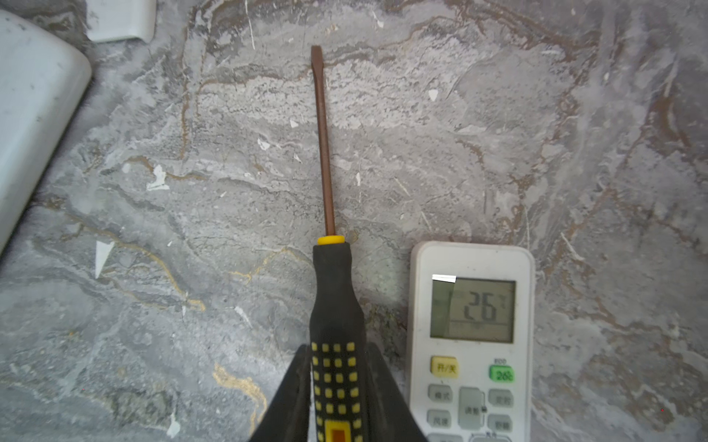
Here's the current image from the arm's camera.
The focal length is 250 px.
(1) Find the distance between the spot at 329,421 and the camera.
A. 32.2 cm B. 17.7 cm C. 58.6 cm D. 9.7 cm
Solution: D.
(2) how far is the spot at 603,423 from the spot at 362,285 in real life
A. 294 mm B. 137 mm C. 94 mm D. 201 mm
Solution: B.
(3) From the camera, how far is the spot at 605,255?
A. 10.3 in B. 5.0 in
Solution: B.
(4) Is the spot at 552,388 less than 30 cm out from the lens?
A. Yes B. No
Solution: A.
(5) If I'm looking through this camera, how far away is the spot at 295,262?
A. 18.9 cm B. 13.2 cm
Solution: B.
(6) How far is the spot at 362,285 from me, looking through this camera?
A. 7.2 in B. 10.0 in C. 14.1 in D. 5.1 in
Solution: D.
